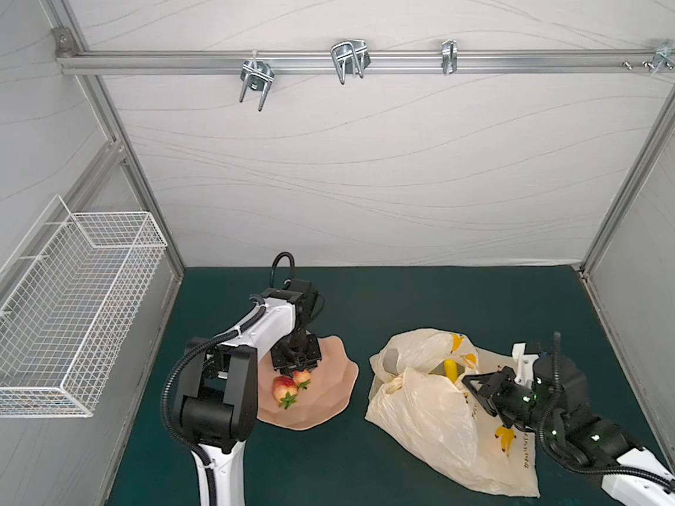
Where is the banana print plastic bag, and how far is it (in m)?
(420, 392), 0.764 m
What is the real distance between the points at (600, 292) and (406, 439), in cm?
80.7
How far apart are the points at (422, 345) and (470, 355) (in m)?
0.126
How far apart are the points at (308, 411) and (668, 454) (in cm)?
80.4
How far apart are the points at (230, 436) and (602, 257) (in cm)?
112.5
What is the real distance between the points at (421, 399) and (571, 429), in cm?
25.0
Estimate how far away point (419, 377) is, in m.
0.778
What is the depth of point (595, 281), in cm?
128.8
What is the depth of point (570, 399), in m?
0.587
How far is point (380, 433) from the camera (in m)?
0.858
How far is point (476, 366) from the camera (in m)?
0.801
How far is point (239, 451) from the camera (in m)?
0.597
